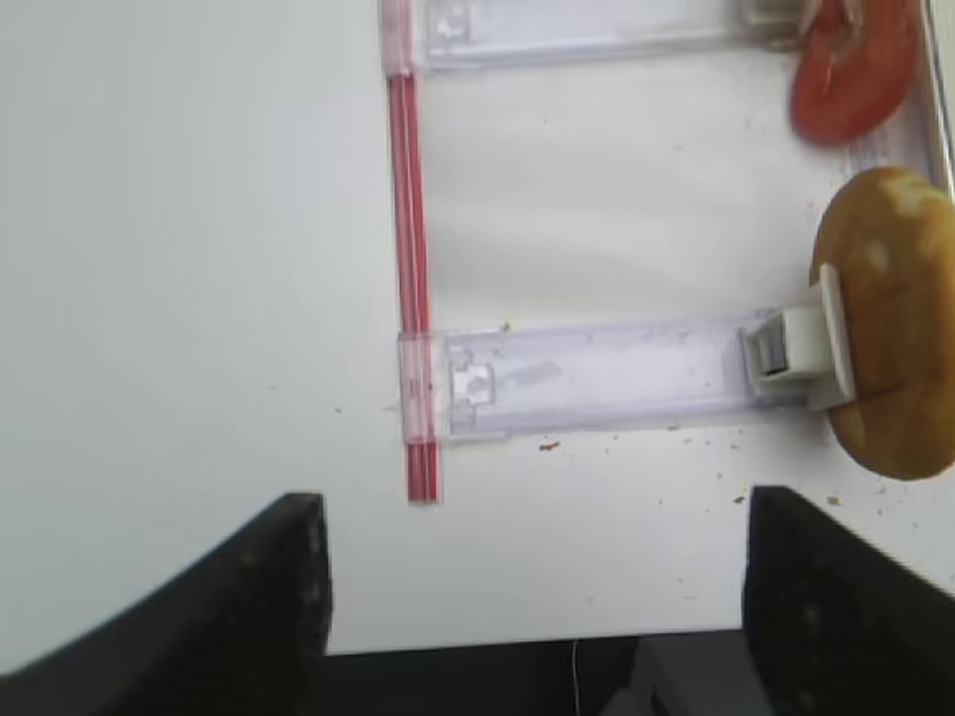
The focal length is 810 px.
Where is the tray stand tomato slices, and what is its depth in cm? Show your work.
Location: (854, 77)
Edges: (795, 73), (914, 73)
Apparent size = 914 - 795 = 119 px
True size ≈ 4.2 cm
Distance from the camera = focal length × true size / apparent size = 810 × 4.2 / 119 = 28.6 cm
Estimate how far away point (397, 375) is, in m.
0.29
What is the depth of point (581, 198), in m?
0.30
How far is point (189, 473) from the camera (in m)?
0.29
